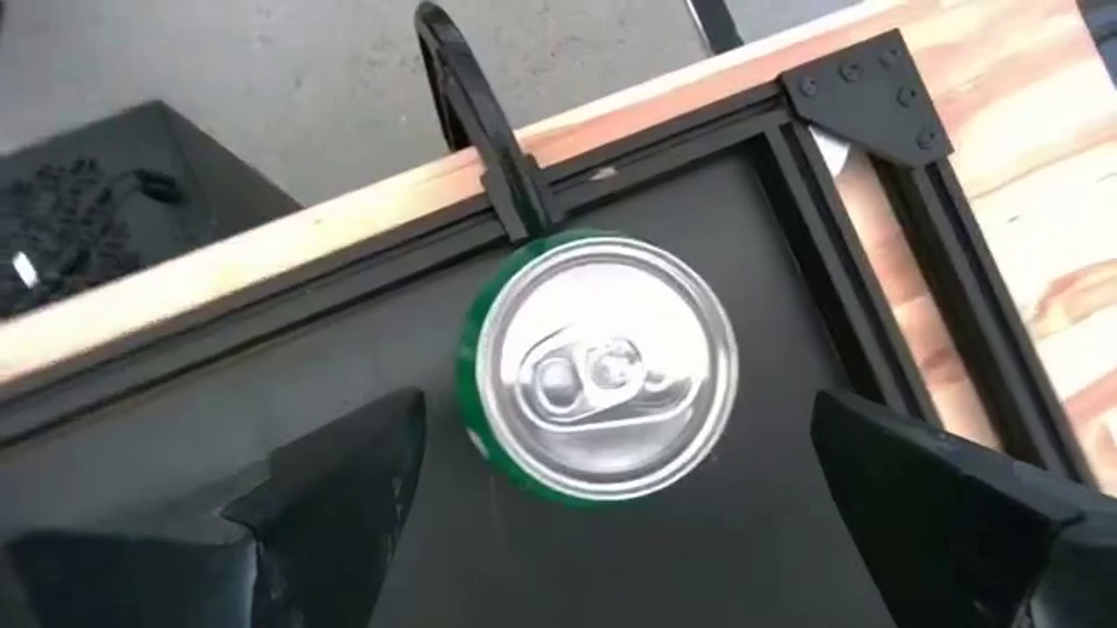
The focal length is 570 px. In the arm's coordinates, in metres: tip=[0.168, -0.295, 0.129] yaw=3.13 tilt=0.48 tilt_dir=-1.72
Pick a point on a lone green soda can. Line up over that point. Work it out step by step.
Lone green soda can: at (601, 370)
Spot straight below the gripper: (614, 413)
Gap right in the picture: about -0.003 m
Gap up in the picture: about 0.009 m
Picture right, in the arm's axes = (cos(yaw), sin(yaw)) = (cos(3.13), sin(3.13)) = (-1.000, 0.012)
Picture up, in the arm's axes = (-sin(yaw), cos(yaw)) = (-0.012, -1.000)
Move = gap right * picture right + gap up * picture up = -0.003 * (-1.000, 0.012) + 0.009 * (-0.012, -1.000) = (0.003, -0.009) m
Target = tip + move = (0.168, -0.295) + (0.003, -0.009) = (0.171, -0.304) m
Length of the move = sqrt(0.003^2 + (-0.009)^2) = 0.009 m
Lined up before moving (within 0.02 m)? 0.009 < 0.02, so yes
